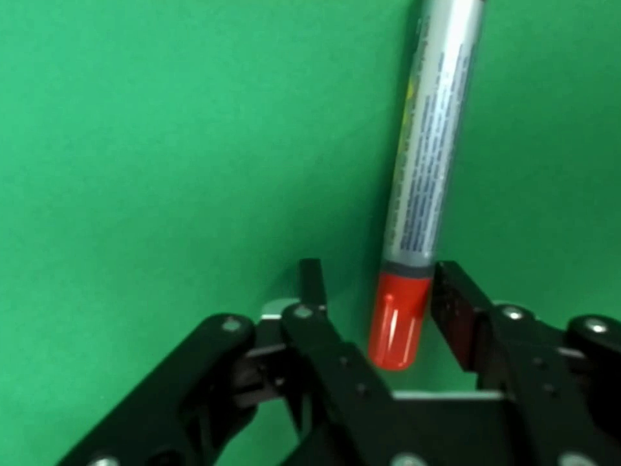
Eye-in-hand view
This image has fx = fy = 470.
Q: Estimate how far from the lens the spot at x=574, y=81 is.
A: In this image, the depth of the spot at x=574, y=81 is roughly 0.163 m.
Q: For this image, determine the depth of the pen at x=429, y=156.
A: The estimated depth of the pen at x=429, y=156 from the camera is 0.151 m.
